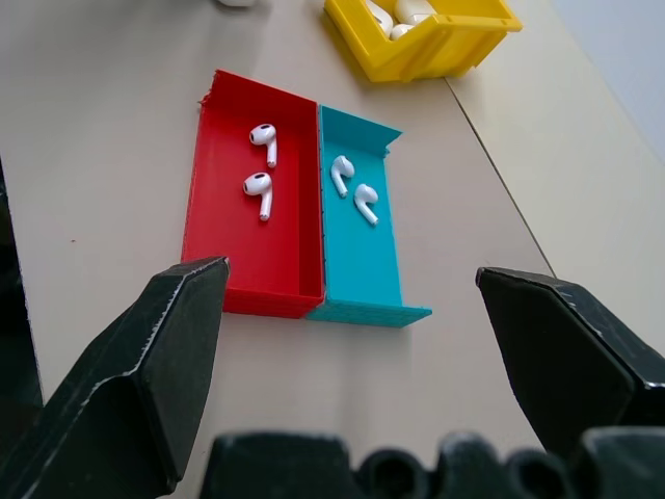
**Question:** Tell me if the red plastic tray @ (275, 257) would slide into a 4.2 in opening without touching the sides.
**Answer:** yep

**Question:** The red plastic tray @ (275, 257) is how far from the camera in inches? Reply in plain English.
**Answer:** About 10.0 in.

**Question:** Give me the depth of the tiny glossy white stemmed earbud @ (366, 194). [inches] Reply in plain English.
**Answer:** I'd say 11.8 in.

